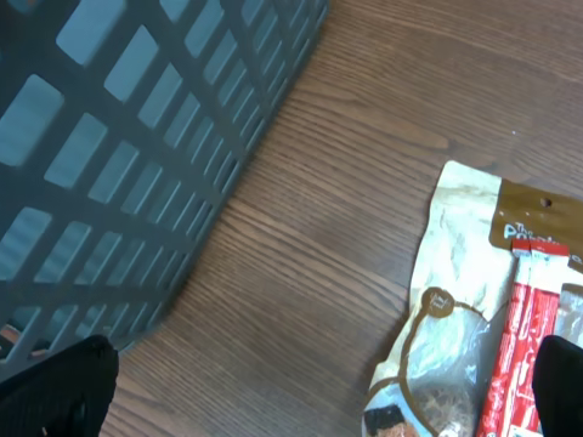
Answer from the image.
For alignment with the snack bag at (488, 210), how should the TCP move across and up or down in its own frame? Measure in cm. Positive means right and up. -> (12.6, -4.9)
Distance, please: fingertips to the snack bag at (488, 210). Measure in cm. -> 23.6
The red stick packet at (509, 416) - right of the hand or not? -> Yes.
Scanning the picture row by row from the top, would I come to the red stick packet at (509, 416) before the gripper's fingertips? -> No.
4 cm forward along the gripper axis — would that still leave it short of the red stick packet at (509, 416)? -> Yes.
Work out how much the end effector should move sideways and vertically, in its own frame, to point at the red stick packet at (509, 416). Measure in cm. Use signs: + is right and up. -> (11.4, -13.5)
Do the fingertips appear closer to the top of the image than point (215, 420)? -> Yes.
